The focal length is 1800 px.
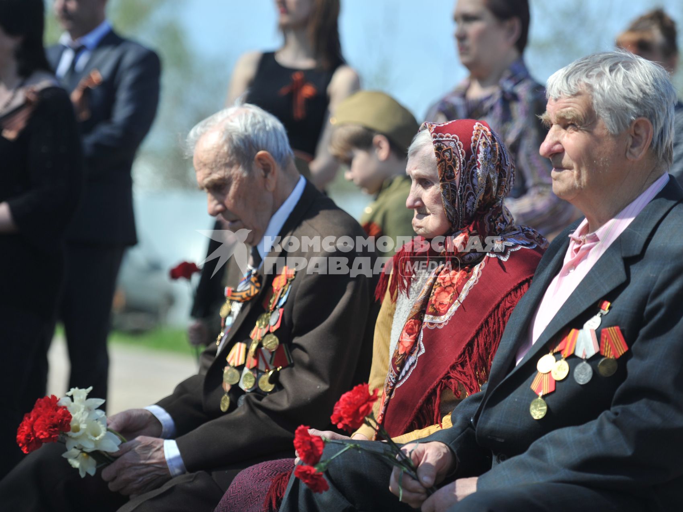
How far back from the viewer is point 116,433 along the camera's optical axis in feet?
20.8

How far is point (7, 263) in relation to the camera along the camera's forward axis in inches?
336

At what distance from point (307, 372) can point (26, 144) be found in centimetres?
296

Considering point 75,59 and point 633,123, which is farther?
point 75,59

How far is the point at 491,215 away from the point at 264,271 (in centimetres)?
125

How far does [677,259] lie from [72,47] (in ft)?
23.2

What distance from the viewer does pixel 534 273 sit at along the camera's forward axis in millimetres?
5416

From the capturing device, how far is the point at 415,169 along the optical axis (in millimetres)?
5913

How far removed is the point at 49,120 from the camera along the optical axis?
338 inches

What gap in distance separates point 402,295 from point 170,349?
17.3 metres

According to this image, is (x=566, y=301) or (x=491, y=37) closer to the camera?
(x=566, y=301)

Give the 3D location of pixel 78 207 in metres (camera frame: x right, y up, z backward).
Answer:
(-1.29, 0.24, -8.78)

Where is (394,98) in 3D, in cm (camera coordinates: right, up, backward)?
(27, 79, -905)

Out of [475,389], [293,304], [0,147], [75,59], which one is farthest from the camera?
[75,59]

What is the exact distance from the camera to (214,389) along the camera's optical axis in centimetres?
678

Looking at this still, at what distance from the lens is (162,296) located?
86.1ft

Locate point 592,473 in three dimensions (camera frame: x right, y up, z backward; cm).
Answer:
(59, -51, -425)

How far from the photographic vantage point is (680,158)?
357 inches

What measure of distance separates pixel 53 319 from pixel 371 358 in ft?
8.78

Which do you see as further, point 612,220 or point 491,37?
point 491,37

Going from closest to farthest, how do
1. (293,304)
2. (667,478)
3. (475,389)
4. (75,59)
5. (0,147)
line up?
(667,478), (475,389), (293,304), (0,147), (75,59)

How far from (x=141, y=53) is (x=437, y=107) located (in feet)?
6.90

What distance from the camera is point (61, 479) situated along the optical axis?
21.1ft
